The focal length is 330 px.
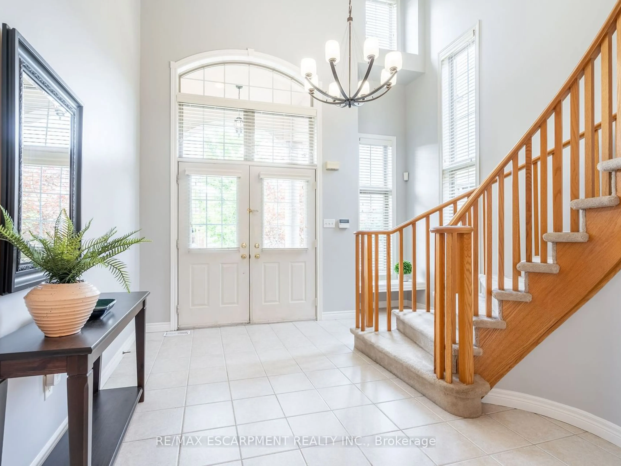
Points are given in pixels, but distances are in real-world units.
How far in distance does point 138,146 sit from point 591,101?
13.2 feet

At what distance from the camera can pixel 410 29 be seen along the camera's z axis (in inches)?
198

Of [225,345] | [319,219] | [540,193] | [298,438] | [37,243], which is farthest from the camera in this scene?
[319,219]

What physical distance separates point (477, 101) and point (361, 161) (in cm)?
174

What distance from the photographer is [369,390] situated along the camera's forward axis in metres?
2.42

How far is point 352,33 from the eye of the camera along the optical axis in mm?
4501

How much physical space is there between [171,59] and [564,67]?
4.10 metres

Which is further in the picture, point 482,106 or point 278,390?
point 482,106

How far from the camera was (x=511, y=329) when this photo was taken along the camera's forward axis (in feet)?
7.11

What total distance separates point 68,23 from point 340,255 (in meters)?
3.53

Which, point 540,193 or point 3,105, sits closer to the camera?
point 3,105

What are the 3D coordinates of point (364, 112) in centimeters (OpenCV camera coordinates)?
(82, -185, 508)

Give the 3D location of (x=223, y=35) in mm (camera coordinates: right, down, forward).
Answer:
(-1093, -2478, 4040)

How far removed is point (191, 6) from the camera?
3.94m

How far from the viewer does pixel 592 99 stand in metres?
2.03

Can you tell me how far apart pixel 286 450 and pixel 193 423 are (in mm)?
640

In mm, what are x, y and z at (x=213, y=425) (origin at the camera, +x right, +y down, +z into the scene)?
(-598, 1178, 1965)

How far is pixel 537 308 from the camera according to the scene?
2.12m

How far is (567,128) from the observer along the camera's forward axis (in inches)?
118

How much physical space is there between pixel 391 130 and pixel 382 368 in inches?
148

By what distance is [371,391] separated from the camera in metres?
2.42

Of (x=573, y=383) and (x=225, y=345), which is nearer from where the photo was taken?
(x=573, y=383)

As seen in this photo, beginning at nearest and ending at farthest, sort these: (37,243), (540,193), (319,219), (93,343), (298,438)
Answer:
(93,343)
(37,243)
(298,438)
(540,193)
(319,219)
